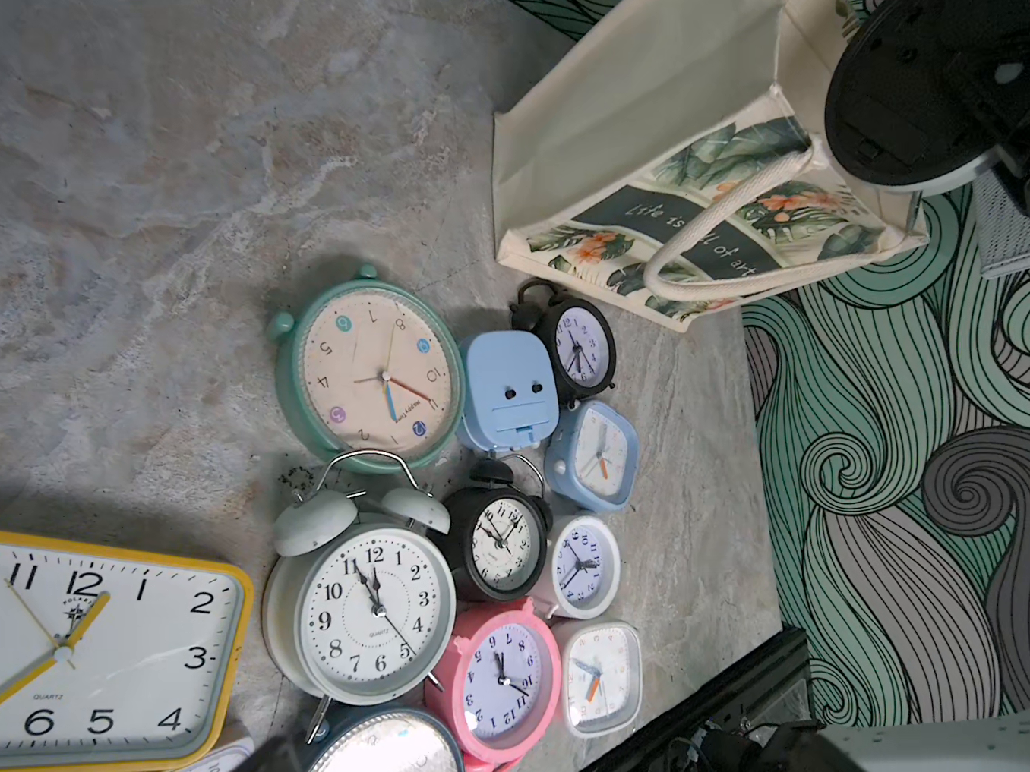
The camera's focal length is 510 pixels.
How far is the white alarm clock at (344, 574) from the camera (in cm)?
31.4
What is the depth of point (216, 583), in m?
0.283
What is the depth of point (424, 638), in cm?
34.2
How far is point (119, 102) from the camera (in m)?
0.298
